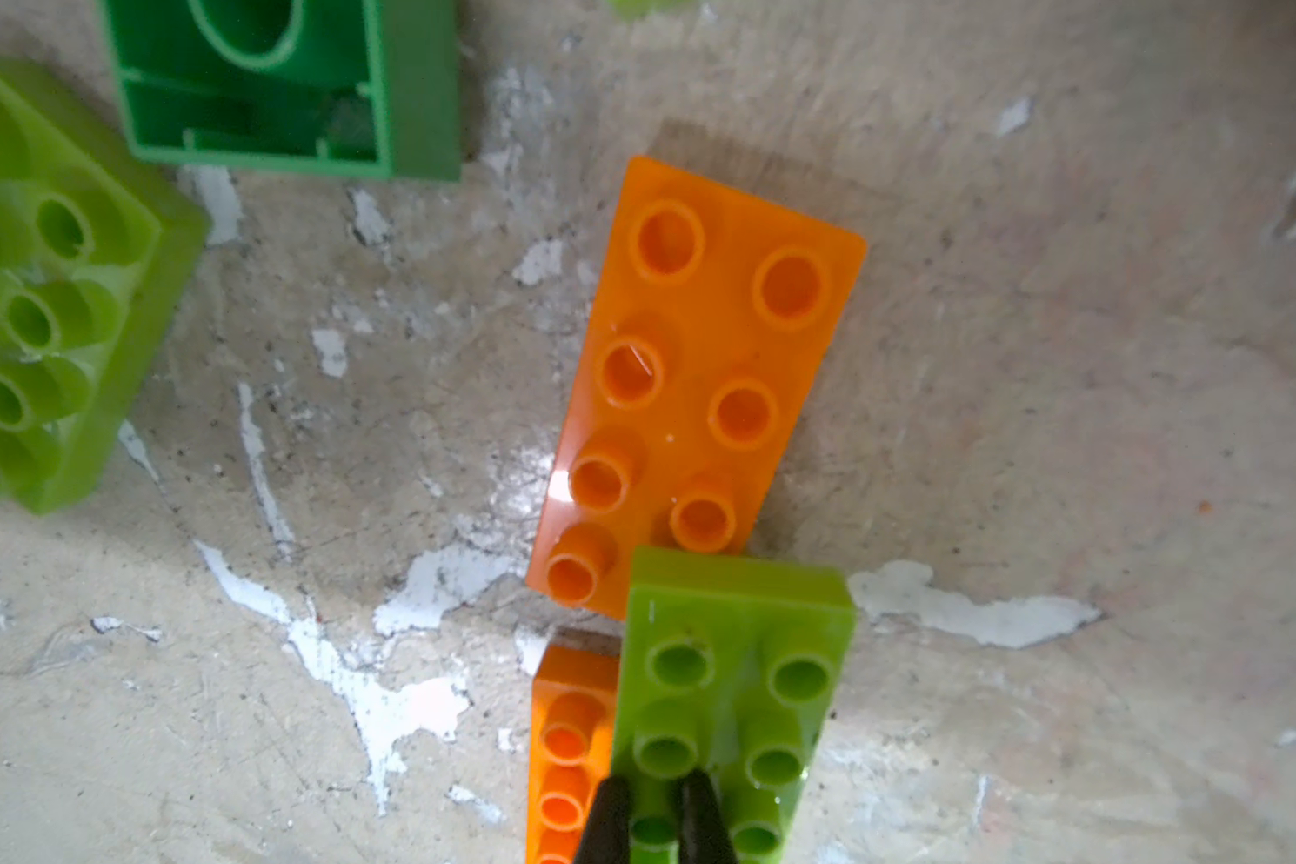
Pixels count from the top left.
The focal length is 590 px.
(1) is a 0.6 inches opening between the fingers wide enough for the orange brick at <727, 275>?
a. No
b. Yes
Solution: a
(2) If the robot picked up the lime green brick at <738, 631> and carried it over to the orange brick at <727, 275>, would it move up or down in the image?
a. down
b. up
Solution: b
